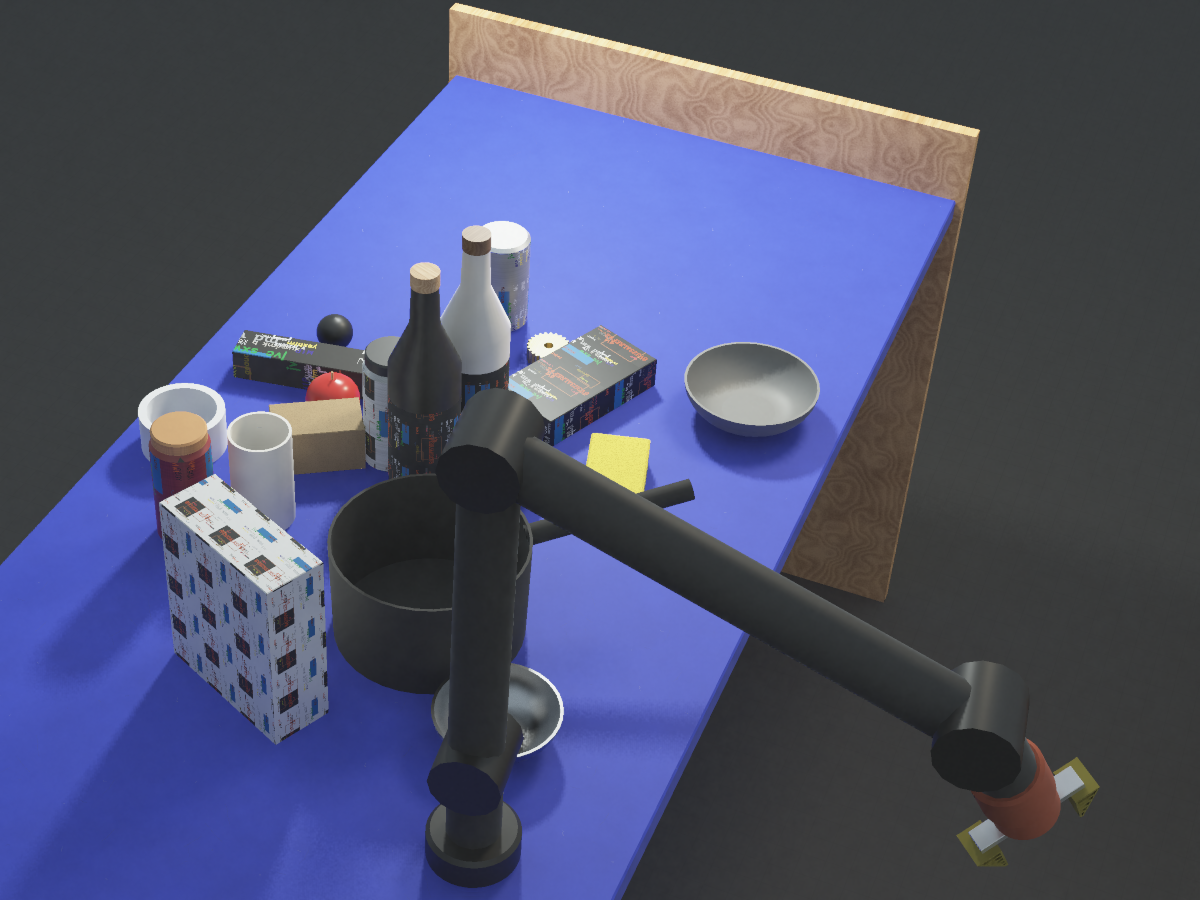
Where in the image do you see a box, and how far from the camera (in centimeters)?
[325, 434], 224.9 centimeters

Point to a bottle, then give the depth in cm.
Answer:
(422, 382), 210.7 cm

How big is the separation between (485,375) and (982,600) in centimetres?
132.8

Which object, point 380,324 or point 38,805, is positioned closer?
point 38,805

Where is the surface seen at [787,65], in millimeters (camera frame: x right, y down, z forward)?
(407, -835, 4541)

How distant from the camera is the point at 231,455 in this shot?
2.147 meters

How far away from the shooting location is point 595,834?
191.4cm

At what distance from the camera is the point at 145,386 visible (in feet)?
11.664

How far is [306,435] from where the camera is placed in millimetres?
2245

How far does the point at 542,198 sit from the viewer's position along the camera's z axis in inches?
107.46

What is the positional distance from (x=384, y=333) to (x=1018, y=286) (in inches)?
70.80

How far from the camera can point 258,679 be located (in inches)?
76.35

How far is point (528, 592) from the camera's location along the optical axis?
81.36 inches

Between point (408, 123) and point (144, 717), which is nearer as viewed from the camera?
point (144, 717)

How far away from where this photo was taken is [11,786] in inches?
75.50

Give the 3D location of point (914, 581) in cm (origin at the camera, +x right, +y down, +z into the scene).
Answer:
(49.5, 20.7, 328.9)

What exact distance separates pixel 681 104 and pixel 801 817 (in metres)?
0.997

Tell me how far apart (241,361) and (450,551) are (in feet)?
1.277
